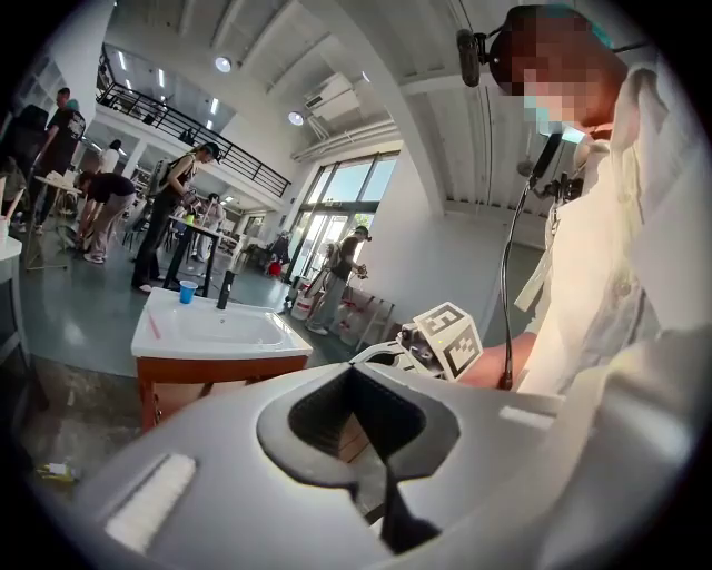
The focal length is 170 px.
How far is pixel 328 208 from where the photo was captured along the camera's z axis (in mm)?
4454

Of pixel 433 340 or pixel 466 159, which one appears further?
pixel 466 159

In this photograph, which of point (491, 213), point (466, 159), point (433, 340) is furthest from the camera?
point (491, 213)

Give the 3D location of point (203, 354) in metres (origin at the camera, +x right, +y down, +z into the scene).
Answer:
(-0.398, 0.197, 0.340)

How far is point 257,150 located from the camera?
14.167ft

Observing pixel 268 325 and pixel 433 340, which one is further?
pixel 268 325

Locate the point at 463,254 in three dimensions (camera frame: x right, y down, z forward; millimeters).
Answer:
(1605, -386, 2150)

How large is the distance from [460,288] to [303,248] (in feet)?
13.117

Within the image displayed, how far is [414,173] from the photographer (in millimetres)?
2864

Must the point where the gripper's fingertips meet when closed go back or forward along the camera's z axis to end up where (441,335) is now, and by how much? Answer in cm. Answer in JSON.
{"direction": "forward", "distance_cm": 7.2}

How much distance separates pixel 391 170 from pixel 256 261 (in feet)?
15.182

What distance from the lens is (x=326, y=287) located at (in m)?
2.182

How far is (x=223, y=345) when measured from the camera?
414mm

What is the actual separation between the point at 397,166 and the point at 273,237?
4.279 metres

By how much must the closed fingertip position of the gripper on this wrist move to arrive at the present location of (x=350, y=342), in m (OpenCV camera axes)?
(-0.023, 0.774, 2.073)

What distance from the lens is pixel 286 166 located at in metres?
5.245

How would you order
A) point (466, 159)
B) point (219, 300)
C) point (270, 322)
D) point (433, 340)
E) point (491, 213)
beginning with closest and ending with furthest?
point (433, 340) < point (219, 300) < point (270, 322) < point (466, 159) < point (491, 213)

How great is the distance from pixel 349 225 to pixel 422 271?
218.5cm

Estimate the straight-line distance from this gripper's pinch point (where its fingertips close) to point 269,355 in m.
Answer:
0.533

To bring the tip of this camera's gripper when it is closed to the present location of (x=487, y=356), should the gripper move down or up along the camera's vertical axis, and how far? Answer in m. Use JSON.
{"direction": "down", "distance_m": 0.062}

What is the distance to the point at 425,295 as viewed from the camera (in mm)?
2326

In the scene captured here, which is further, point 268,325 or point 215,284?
point 215,284

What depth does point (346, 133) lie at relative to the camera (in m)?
3.771

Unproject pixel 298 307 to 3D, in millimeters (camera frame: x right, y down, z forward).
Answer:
(-783, 393, 2382)

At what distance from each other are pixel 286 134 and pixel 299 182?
6.484ft

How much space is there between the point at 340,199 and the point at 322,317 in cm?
340.7

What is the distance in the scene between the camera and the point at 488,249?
1959mm
